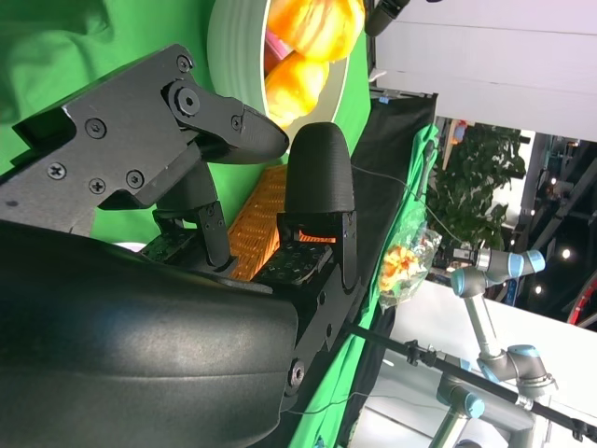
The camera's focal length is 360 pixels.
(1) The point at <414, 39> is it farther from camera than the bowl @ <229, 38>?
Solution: Yes
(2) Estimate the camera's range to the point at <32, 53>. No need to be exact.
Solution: Around 221 millimetres
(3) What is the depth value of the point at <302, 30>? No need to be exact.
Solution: Around 330 millimetres
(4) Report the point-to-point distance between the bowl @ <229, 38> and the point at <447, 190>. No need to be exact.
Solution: Around 4067 millimetres
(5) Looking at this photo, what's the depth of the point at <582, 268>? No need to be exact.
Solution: Around 5126 millimetres
